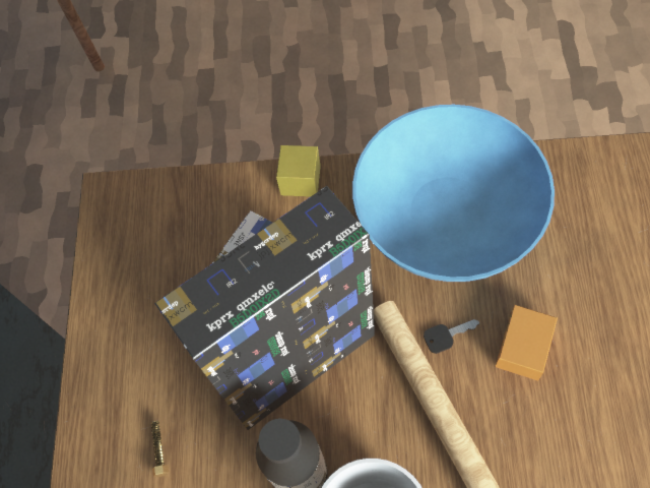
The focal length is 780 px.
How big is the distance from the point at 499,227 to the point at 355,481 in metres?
0.293

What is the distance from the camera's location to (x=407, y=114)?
796 mm

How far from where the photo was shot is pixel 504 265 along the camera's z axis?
2.400 ft

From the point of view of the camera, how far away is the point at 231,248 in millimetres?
773

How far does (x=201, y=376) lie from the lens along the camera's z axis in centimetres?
74.8

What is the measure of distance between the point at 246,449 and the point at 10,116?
1585mm

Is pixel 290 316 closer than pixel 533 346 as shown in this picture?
Yes

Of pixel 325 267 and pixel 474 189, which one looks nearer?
pixel 325 267

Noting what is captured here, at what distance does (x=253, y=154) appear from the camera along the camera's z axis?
1.922 metres

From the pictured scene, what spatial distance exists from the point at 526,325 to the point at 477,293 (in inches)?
2.57

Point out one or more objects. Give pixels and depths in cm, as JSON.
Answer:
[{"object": "box", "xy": [278, 307], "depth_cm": 54.8}, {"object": "bottle", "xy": [290, 455], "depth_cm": 55.9}, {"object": "bolt", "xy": [158, 451], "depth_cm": 71.2}, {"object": "cube", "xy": [299, 170], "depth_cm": 79.4}]

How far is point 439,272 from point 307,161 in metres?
0.177

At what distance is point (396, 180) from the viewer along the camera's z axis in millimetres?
812

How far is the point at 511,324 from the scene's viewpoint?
0.718 m

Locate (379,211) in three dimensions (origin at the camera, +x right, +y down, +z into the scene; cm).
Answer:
(5.5, -3.3, 79.1)

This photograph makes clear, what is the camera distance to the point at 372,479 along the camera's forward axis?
0.673 meters

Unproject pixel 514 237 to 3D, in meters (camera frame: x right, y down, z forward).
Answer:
(0.188, -0.007, 0.768)

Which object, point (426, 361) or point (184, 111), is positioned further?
point (184, 111)
